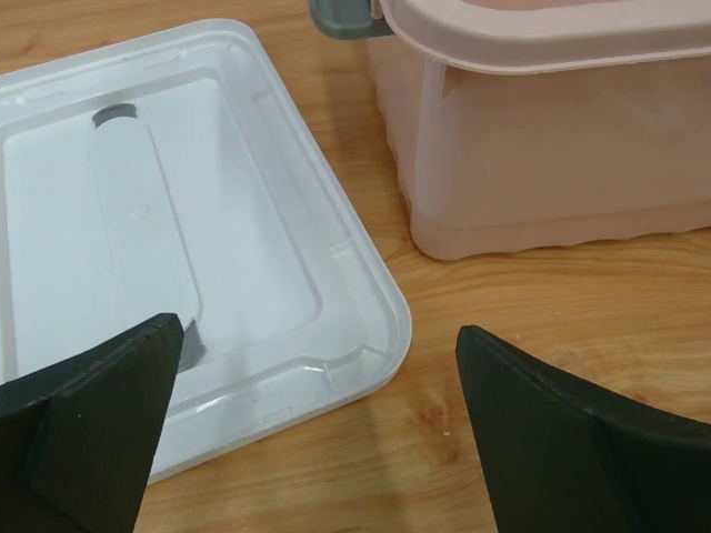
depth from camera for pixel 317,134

30.5 cm

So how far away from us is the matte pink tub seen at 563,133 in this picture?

16.5 cm

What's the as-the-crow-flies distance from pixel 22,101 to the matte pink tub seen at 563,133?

34.0 cm

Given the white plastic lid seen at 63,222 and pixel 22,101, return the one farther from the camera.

pixel 22,101

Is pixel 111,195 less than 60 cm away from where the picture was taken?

yes

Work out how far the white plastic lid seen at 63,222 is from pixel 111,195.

3.0 cm

